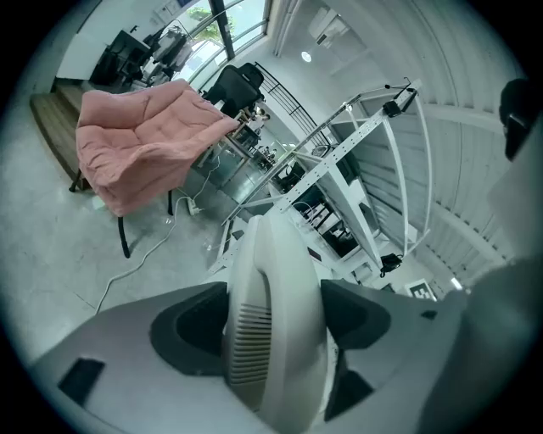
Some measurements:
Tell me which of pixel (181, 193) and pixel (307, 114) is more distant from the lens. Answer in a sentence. My answer is pixel (307, 114).
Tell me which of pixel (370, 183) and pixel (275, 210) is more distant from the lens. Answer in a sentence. My answer is pixel (370, 183).
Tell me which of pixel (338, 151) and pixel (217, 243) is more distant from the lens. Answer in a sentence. My answer is pixel (217, 243).
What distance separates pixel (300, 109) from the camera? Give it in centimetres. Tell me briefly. About 513.6 centimetres from the camera.
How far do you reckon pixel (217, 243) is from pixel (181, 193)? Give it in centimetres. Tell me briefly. Straight line: 60.8 centimetres.
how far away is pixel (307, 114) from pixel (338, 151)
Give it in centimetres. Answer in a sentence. My estimate is 694.5 centimetres.
